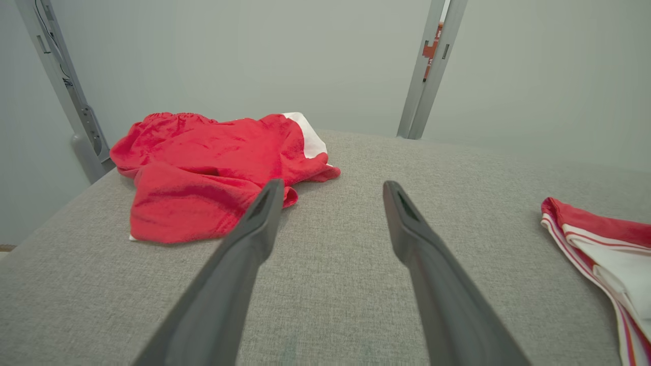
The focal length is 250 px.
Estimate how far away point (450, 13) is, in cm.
56.6
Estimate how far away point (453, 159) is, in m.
0.37
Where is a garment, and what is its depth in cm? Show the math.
Location: (200, 163)
Edge pixels: (134, 182), (327, 155)
Size in the image = √((327 - 134)² + (182 - 155)²) = 195 px
Physical size ≈ 18.4 cm
Depth = focal length · physical size / size in the image = 250 · 18.4 / 195 = 23.6 cm
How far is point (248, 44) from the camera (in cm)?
62.9
